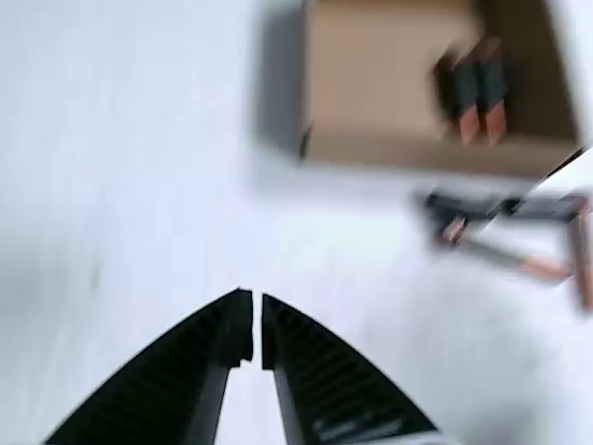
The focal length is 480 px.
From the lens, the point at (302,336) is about 11.4cm away.
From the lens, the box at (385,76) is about 36.6cm away.
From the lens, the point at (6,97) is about 33.2cm away.
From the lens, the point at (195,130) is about 33.0cm away.
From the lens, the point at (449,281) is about 29.1cm away.
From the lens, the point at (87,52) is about 35.6cm away.
